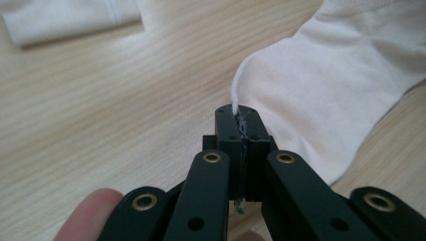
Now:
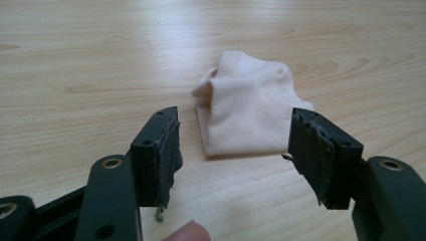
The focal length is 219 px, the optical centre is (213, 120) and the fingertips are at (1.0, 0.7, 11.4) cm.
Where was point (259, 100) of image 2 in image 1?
out of view
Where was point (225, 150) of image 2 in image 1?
[32, 35]
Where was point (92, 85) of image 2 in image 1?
out of view
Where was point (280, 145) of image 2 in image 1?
[97, 21]
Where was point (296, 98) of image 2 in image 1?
out of view
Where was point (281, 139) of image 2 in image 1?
[96, 15]
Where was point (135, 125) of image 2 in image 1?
out of view
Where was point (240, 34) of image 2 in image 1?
out of view
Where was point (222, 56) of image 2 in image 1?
out of view
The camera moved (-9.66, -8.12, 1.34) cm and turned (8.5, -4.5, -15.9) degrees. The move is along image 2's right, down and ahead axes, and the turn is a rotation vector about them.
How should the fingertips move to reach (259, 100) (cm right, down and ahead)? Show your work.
In image 1: out of view, so can't triangulate
Estimated depth ≈ 15.7 cm
Right of the camera = (x − centre x) × depth ÷ focal length = (259 − 213) × 15.7 ÷ 219 = 3.3 cm
Down from the camera = (y − centre y) × depth ÷ focal length = (100 − 120) × 15.7 ÷ 219 = -1.4 cm
From the fingertips = (right, down, depth) − fingertips = (3.3, -1.4, 15.7) − (1.0, 0.7, 11.4) = (2.3, -2.1, 4.3) cm
Would closing now pinch that exact spot? no
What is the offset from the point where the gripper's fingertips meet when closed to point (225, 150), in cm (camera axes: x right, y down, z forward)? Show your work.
In image 1: (32, 35)
Lens distortion: small
Corrected for the turn = (32, 35) rotated by (-8.5, 4.5, 15.9) degrees = (90, 35)
Parallax in x = 90 − 225 = -135 px
Pixels from centre = 90 − 213 = -123 px
Depth = (focal length × move right − pixels from centre × move ahead) ÷ parallax = (219 × (-9.66) − (-123) × 1.34) ÷ (-135) = (-2115.54 − (-164.82)) ÷ (-135) = -1950.72 ÷ (-135) = 14.4 cm
Right of the camera = (x − centre x) × depth ÷ focal length = (225 − 213) × 14.4 ÷ 219 = 0.8 cm
Down from the camera = (y − centre y) × depth ÷ focal length = (150 − 120) × 14.4 ÷ 219 = 2.0 cm
From the fingertips = (right, down, depth) − fingertips = (0.8, 2.0, 14.4) − (1.0, 0.7, 11.4) = (-0.2, 1.3, 3.0) cm
Would closing now pinch that exact spot? no
